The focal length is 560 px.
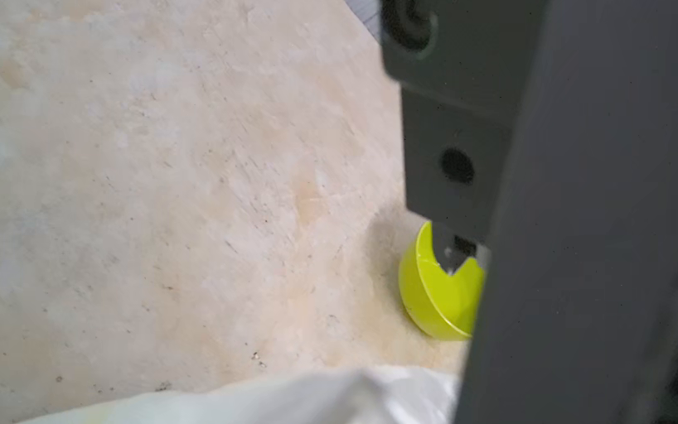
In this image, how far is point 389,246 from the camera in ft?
1.65

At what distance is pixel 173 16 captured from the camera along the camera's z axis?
46.5cm

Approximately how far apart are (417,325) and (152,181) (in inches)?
9.32

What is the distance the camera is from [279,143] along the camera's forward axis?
1.551 ft

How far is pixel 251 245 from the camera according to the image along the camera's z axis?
0.41 metres

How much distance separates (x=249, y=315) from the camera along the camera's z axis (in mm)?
390

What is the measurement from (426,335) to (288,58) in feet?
0.86

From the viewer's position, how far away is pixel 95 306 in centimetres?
33.8

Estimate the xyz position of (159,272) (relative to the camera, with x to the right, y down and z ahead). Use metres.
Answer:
(-0.106, 0.037, 0.367)

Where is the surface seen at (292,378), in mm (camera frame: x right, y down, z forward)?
(-28, 108, 384)

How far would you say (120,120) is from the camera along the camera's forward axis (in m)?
0.40

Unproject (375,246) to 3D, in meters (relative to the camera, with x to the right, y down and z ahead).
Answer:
(0.036, 0.030, 0.490)

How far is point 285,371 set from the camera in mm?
387

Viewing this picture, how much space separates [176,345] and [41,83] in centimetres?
16.9

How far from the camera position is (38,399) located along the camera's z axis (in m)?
0.30
